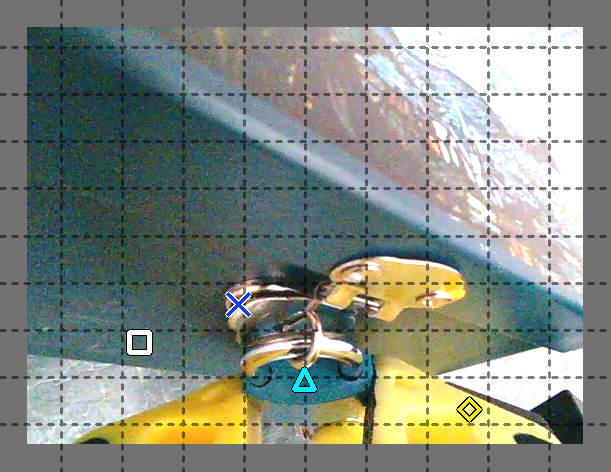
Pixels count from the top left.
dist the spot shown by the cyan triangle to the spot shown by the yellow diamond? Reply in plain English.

The distance of the spot shown by the cyan triangle from the spot shown by the yellow diamond is about 1.2 in.

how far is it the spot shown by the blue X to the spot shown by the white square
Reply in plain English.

The actual distance between the spot shown by the blue X and the spot shown by the white square is close to 1.6 in.

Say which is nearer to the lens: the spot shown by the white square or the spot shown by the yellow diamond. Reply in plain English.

Comparing the spot shown by the white square and the spot shown by the yellow diamond, the smaller distance from the camera belongs to the spot shown by the yellow diamond.

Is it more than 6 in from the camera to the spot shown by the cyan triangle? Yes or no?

No.

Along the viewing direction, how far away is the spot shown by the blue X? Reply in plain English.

The depth of the spot shown by the blue X is 3.0 in.

